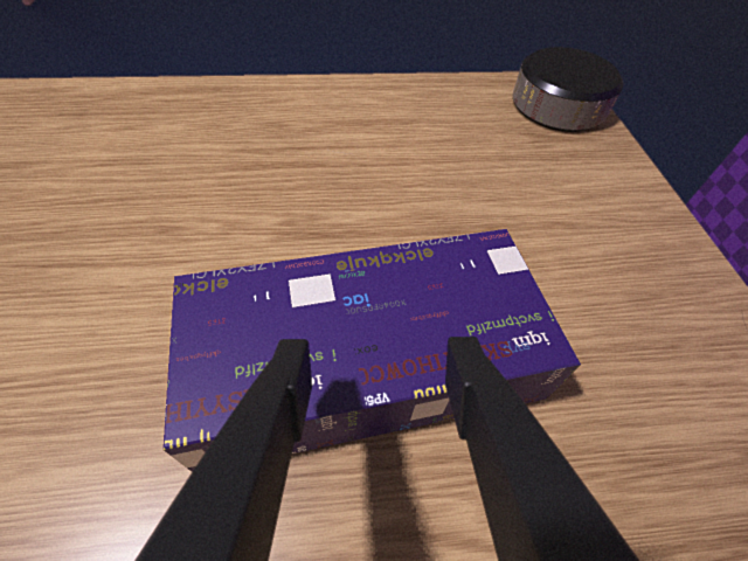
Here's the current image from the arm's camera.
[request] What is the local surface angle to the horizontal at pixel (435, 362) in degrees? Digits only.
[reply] 0
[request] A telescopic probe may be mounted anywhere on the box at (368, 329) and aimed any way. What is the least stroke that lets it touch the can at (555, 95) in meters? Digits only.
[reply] 0.18
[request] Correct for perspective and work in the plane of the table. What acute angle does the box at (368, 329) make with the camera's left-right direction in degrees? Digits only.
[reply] 13
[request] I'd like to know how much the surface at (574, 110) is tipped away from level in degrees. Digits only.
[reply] 90
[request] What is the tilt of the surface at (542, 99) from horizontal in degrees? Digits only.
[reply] 90
